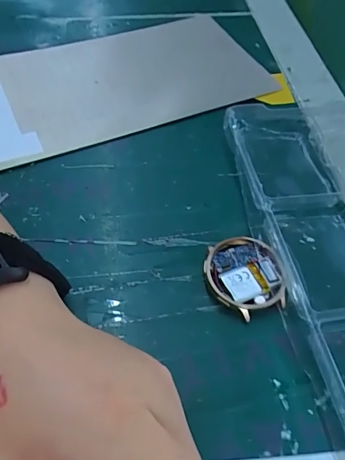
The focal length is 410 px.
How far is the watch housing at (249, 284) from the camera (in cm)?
22.8
